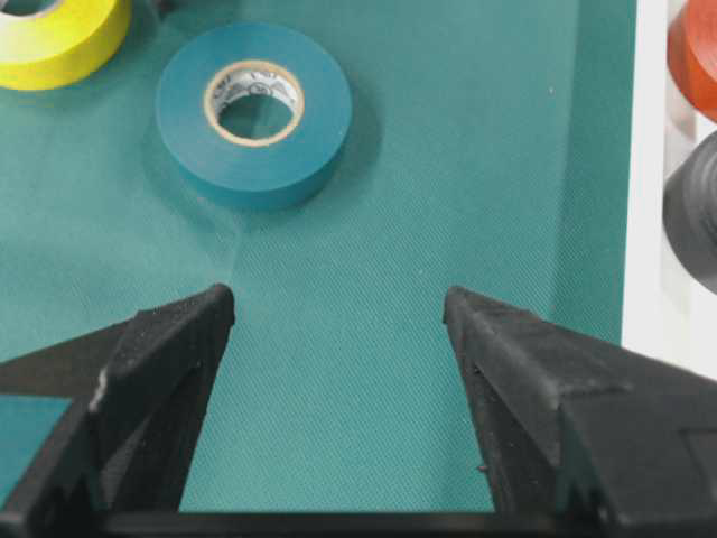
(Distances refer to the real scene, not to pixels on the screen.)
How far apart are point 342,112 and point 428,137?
0.039 meters

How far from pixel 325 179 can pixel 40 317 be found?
11.3cm

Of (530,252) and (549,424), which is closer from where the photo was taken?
(549,424)

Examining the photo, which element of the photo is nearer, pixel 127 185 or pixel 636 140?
pixel 636 140

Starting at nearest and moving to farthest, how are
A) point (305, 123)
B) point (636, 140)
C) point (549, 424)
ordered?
1. point (549, 424)
2. point (636, 140)
3. point (305, 123)

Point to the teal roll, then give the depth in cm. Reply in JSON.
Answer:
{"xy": [252, 113], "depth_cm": 28.9}

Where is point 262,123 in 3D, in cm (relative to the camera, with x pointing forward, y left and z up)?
(28.8, 3.6, 6.2)

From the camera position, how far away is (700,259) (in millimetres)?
263

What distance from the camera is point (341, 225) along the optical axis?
0.905 ft

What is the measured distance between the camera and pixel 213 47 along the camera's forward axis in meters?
0.276

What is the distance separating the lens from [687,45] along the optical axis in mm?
288

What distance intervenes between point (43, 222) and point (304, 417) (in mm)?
120

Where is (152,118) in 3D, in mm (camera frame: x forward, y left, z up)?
(286, 79, 63)

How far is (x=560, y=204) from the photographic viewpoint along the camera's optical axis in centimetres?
28.3

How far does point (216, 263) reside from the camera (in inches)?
10.53

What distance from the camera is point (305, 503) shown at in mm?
242

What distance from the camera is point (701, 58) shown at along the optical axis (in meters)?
0.284
